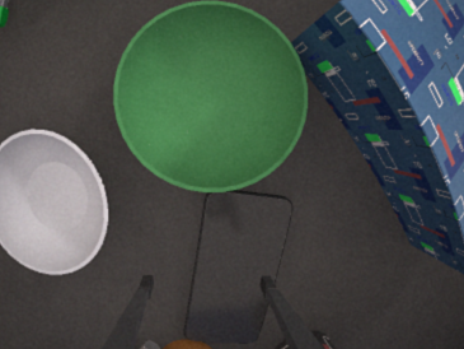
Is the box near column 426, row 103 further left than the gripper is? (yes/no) No.
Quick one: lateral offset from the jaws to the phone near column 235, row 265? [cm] 3 cm to the right.
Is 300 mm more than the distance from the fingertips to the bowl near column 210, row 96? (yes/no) Yes.
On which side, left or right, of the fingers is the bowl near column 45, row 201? Left.
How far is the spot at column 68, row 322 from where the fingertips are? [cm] Around 18 cm.
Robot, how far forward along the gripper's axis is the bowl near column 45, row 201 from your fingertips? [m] Around 0.06 m.
